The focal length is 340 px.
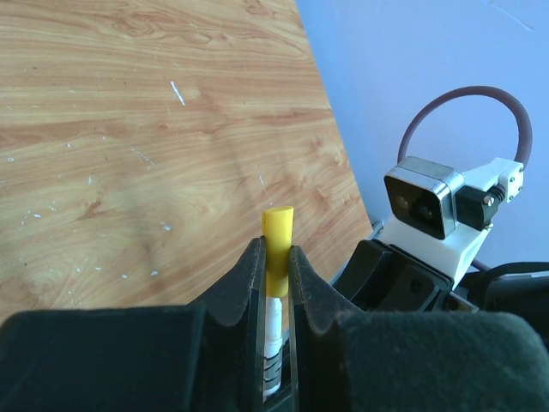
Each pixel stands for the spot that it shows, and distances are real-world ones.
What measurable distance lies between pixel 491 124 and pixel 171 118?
0.538 metres

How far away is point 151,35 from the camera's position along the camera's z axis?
33.7 cm

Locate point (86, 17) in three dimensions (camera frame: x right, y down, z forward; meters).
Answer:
(-0.166, -0.164, 0.284)

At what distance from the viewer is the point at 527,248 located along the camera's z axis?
0.615 metres

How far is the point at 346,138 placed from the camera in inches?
27.93

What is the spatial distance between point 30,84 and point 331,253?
0.426m

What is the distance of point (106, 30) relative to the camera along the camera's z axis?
0.297 m

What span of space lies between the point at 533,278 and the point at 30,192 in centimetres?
34.5

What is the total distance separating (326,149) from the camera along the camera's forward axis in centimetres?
59.8

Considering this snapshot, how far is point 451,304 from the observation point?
0.186 m

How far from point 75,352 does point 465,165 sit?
2.288 feet

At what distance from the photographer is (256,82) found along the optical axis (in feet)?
1.539

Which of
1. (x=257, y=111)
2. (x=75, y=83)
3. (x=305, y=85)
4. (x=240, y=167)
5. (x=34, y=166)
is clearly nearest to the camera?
(x=34, y=166)

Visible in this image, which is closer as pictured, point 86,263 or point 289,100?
point 86,263

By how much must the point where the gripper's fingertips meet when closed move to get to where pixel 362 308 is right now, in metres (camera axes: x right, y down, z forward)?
(0.053, 0.045, 0.064)

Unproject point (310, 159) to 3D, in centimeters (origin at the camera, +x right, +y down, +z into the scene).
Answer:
(5.1, -8.1, 54.6)

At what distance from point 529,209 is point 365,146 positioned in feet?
1.042

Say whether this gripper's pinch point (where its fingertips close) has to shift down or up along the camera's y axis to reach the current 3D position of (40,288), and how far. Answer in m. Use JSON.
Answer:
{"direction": "down", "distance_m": 0.034}

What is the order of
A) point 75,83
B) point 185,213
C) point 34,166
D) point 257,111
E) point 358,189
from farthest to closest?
point 358,189
point 257,111
point 185,213
point 75,83
point 34,166

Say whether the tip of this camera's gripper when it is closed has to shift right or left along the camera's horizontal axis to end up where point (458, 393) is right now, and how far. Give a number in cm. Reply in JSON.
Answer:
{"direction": "right", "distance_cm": 1.7}

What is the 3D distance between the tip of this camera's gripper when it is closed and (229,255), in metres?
0.217

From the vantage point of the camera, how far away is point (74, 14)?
0.276m

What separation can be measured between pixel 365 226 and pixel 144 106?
478 mm

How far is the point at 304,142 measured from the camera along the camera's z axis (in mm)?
542

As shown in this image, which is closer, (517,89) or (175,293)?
(175,293)

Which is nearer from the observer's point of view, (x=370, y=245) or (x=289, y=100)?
(x=370, y=245)

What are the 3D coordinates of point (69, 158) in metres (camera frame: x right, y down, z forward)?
(-0.158, -0.038, 0.248)
